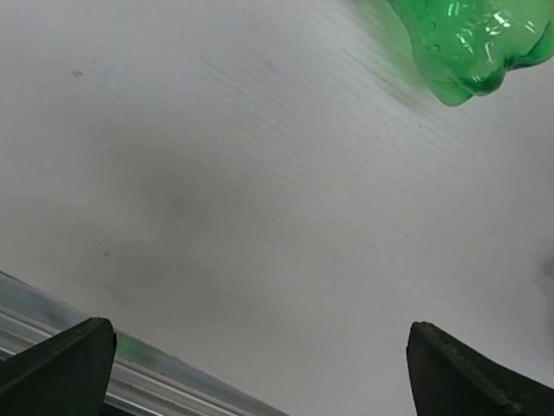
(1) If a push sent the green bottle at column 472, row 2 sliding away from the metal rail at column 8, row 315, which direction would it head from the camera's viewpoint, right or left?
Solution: Right
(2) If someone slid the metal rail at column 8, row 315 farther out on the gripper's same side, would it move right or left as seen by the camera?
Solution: Left
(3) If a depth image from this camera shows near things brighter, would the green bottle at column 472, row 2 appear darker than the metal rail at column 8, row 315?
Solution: No
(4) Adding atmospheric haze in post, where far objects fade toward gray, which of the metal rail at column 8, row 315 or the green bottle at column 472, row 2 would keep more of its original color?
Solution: The green bottle
